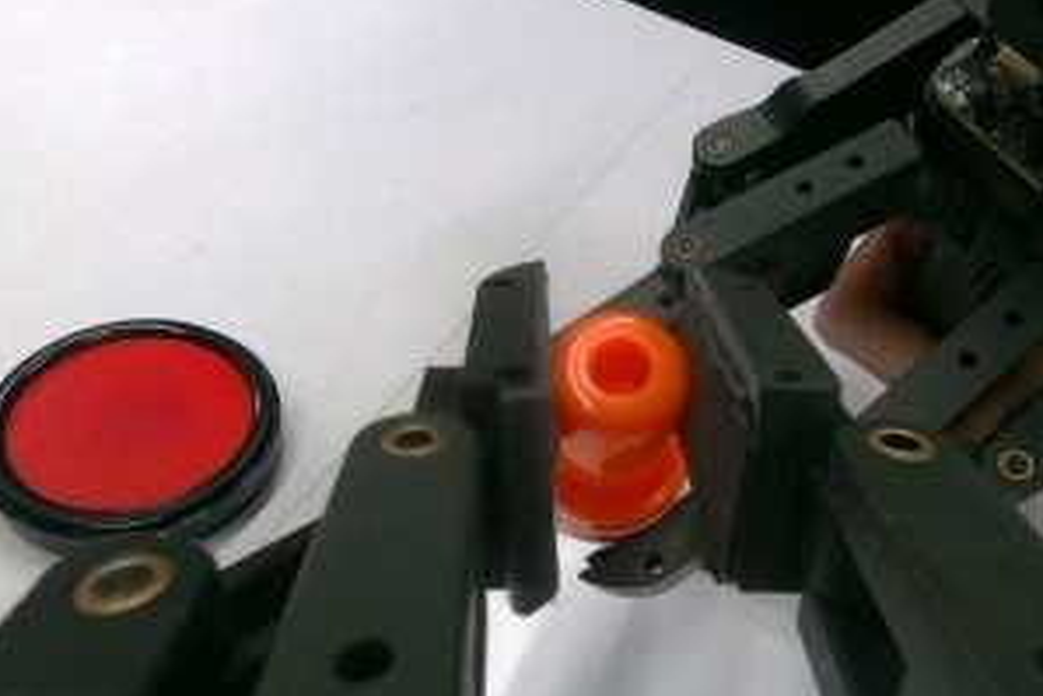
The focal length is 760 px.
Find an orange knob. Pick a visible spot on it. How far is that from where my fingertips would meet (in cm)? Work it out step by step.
Where the fingertips would meet: pixel (597, 369), depth ≈ 10.8 cm
Orange knob: pixel (617, 358), depth ≈ 10.5 cm
Ahead = object depth - fingertip depth = 10.5 - 10.8 = -0.3 cm
Right of the fingertips ≈ 0.3 cm
Down from the fingertips ≈ -0.1 cm
Total distance = √(ahead² + right² + down²) = √((-0.3)² + 0.3² + (-0.1)²) = 0.4 cm
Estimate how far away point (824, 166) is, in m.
0.135
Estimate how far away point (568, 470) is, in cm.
10.8
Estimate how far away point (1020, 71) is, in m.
0.126
